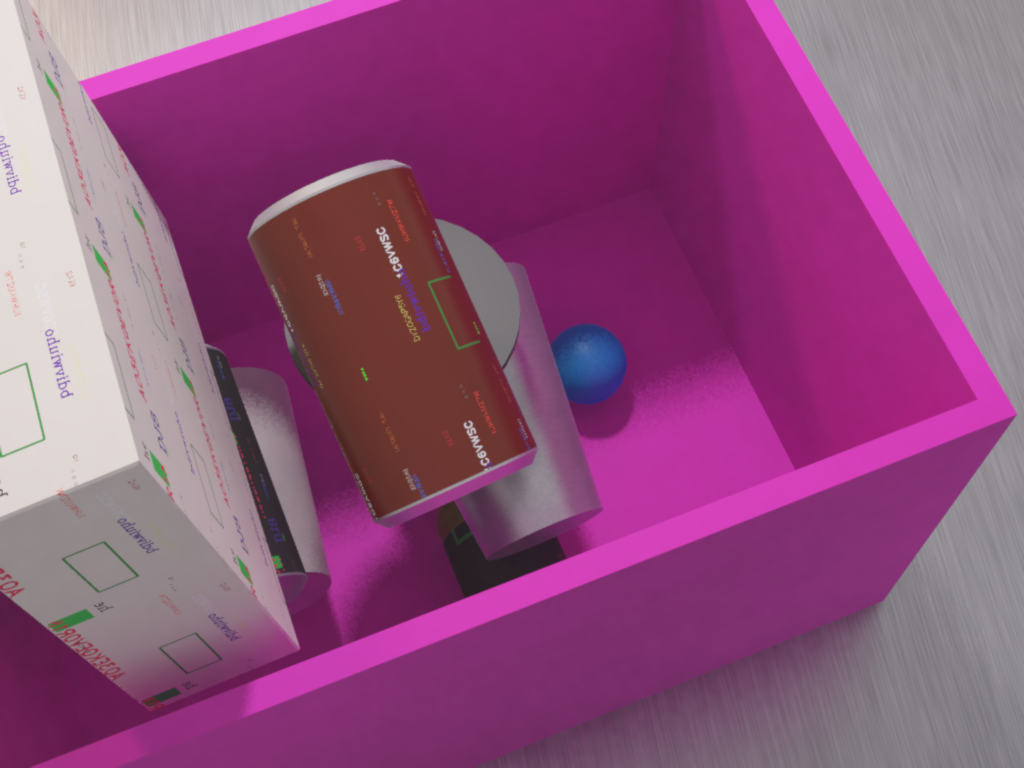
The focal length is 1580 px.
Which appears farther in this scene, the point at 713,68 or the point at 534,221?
the point at 534,221

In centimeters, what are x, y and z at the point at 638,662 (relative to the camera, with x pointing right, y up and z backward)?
(5.3, -11.7, -66.1)

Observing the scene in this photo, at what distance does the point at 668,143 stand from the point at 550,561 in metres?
0.22

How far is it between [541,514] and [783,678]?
0.16 metres

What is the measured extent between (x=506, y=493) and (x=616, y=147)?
0.722 ft

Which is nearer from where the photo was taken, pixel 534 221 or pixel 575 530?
pixel 575 530

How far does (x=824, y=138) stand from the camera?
60.1cm

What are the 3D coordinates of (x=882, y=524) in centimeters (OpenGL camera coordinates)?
(14.5, -5.5, -61.6)

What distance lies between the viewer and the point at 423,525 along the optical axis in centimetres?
76.4

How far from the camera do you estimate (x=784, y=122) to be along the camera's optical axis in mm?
633

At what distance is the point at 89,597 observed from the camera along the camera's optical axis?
47.4 centimetres

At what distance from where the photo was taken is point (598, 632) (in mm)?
590

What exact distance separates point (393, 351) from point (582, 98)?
241 mm

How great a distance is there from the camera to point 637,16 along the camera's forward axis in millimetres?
701

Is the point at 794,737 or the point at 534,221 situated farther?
the point at 534,221

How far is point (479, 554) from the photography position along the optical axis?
709mm

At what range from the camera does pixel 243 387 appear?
0.71 m

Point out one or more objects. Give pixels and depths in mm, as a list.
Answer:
- can (391, 340): 549 mm
